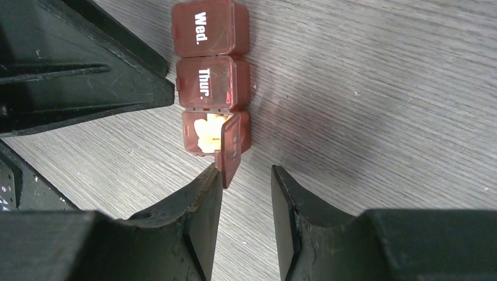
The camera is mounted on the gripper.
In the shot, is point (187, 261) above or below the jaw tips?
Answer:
below
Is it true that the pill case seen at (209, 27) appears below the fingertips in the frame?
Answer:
no
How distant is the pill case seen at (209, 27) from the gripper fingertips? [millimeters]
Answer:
approx. 80 millimeters
